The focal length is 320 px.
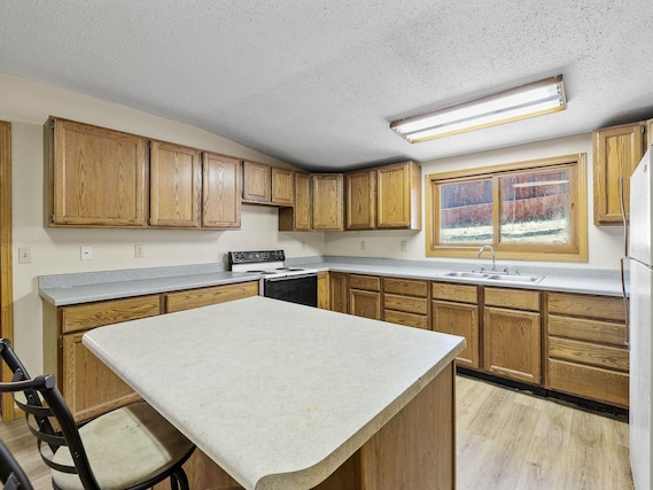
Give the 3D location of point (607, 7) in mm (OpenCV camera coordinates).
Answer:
(1270, -1075, 1492)

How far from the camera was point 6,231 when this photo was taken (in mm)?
2214

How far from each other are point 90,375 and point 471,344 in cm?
292

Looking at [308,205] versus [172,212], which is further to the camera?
[308,205]

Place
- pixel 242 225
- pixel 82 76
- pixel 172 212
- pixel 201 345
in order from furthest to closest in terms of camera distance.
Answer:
pixel 242 225 → pixel 172 212 → pixel 82 76 → pixel 201 345

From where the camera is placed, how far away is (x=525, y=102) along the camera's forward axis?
2.19 metres

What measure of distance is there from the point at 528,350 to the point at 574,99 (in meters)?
1.85

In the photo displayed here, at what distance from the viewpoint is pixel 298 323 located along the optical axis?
1390mm

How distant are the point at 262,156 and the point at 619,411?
3.90m

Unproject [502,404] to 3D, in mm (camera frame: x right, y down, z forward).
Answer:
(1308, 1192, 2446)

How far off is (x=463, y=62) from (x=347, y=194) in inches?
90.9

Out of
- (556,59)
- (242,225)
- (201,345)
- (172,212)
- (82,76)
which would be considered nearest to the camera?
(201,345)

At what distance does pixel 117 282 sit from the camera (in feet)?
8.74

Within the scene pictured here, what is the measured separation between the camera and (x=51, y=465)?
828 mm

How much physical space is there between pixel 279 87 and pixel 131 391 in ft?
8.04

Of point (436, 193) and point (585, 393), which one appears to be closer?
point (585, 393)

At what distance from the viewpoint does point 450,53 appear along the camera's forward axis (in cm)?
185

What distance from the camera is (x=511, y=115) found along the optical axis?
238cm

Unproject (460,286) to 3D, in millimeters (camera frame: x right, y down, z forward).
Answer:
(1193, 368, 2910)

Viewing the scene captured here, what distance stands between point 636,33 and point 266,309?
90.1 inches

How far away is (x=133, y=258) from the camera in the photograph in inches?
112

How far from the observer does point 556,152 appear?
2.94 metres

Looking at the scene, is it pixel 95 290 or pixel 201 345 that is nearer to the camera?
pixel 201 345
